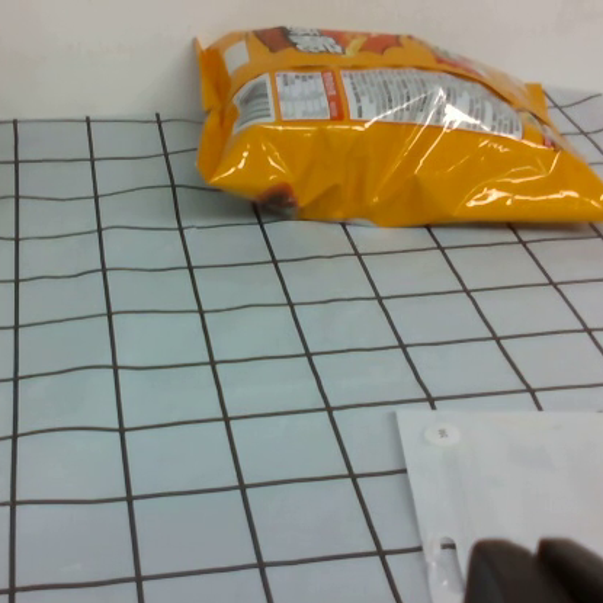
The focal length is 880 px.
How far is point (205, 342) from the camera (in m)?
0.461
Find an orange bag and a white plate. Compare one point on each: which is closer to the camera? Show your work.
Orange bag: at (385, 125), depth: about 50.5 cm
White plate: at (531, 467), depth: about 40.2 cm
Comparison: 40.2 < 50.5
Answer: white plate
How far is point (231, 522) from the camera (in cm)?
37.2
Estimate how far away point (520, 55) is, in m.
0.661
